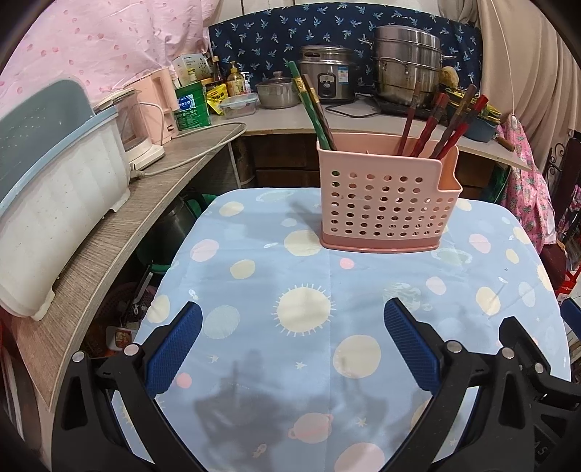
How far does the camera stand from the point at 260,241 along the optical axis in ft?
1.093

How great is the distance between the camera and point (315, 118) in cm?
22.5

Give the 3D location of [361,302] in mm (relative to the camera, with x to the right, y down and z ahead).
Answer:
(82, 79, 244)

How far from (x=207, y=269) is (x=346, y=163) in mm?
232

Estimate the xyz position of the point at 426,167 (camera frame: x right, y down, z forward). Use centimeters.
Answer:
(14.4, -7.2, 19.8)

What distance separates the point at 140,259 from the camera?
0.559 m

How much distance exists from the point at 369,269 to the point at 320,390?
0.162 metres

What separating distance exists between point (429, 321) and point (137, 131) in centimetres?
77.3

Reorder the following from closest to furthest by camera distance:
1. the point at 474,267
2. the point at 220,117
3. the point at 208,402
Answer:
the point at 208,402, the point at 474,267, the point at 220,117

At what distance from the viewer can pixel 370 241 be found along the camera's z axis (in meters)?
0.291

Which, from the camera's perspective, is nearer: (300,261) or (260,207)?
(300,261)

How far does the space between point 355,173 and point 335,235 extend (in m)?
0.099

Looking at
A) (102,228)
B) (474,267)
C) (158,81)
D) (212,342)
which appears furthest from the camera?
(158,81)

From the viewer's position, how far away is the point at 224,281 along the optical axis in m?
0.285

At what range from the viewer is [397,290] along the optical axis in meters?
0.249

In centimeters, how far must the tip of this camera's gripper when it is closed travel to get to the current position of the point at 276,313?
13.0

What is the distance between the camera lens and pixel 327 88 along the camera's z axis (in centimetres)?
73.0

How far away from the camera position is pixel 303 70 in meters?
0.727

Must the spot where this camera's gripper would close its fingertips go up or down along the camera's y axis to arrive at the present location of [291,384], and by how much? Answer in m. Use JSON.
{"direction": "down", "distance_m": 0.114}

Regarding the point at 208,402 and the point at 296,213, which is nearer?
the point at 208,402

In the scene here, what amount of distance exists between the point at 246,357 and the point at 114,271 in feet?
0.719

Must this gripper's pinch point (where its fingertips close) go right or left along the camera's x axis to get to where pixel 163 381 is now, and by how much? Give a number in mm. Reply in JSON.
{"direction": "left", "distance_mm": 47}

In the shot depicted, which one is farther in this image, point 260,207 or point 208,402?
point 260,207

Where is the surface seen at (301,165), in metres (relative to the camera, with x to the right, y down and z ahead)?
(0.038, -0.260, 0.796)

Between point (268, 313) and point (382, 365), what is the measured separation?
5.54 inches

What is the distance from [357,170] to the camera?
0.723 feet

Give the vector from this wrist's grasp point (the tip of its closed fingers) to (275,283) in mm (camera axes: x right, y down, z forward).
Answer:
(-20, 26, 147)
